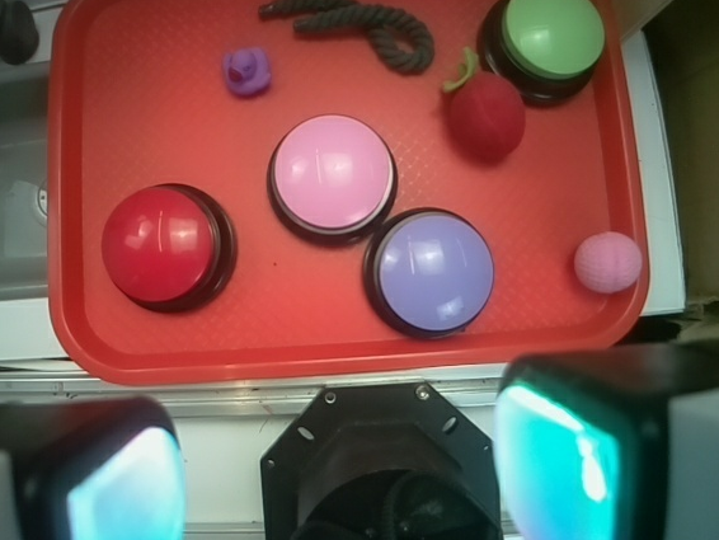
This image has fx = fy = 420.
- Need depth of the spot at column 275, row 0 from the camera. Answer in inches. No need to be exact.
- 11 in.
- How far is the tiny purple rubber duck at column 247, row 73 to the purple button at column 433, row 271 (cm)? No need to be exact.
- 18 cm.
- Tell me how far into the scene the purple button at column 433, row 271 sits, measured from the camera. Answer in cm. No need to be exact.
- 26 cm.
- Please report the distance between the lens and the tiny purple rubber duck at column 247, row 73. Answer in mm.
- 277 mm.
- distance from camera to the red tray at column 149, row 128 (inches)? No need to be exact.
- 11 in.
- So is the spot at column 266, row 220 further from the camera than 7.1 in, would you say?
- Yes.
